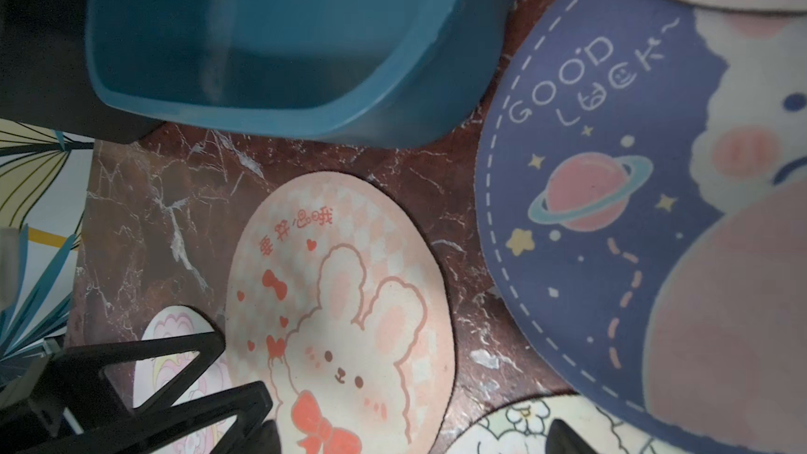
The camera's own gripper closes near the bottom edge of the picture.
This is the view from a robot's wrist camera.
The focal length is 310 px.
Operator: Does the extended centerline of the gripper come within 2 inches of the navy coaster located at 625,223? Reply YES or NO.
Robot: NO
Operator: Robot, how far forward along the tool axis is the navy coaster located at 625,223 from your fingertips?
Robot: Around 2 inches to go.
